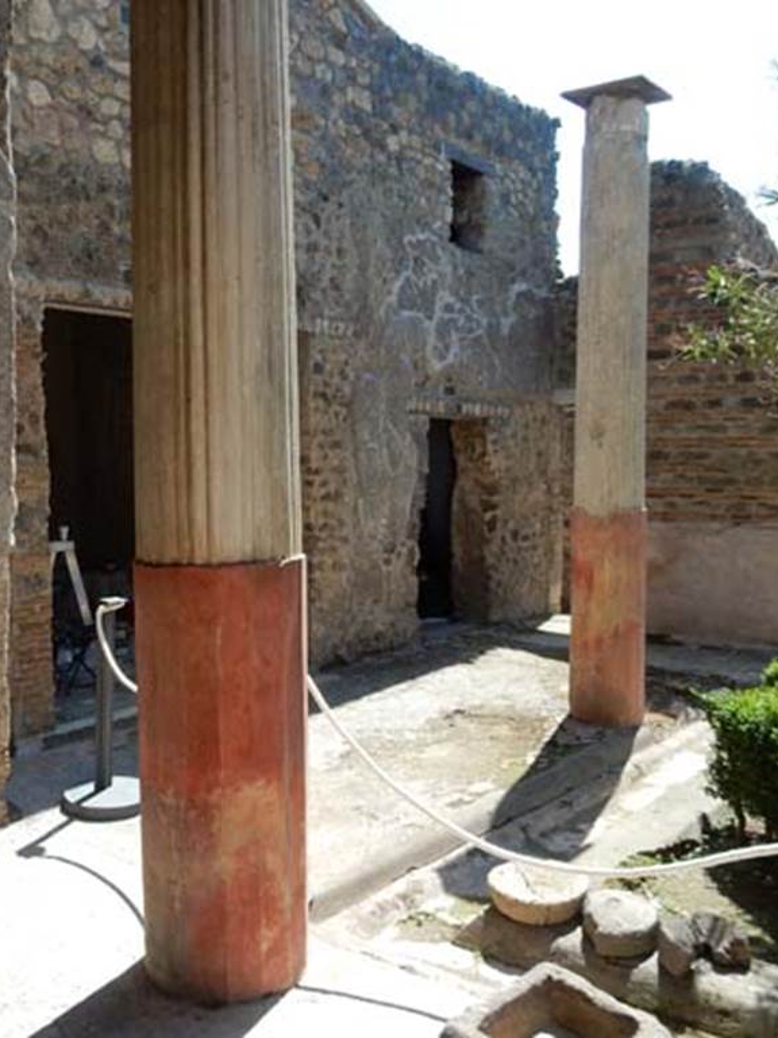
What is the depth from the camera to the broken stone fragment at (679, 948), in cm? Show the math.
Edge pixels: (675, 913), (677, 977)
Real size across the line of sight ≈ 24.1 cm
Apparent size = √((677 - 675)² + (977 - 913)²) = 64 px
Focal length ≈ 960 px
Depth = focal length · real size / apparent size = 960 · 24.1 / 64 = 361.5 cm
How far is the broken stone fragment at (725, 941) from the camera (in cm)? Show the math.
Edge pixels: (721, 914), (721, 969)
Real size across the line of sight ≈ 20.9 cm
Apparent size = 969 - 914 = 55 px
Depth = focal length · real size / apparent size = 960 · 20.9 / 55 = 364.8 cm
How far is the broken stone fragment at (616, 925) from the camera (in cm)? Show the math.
Edge pixels: (581, 923), (659, 923)
Real size across the line of sight ≈ 30.4 cm
Apparent size = 659 - 581 = 78 px
Depth = focal length · real size / apparent size = 960 · 30.4 / 78 = 374.2 cm
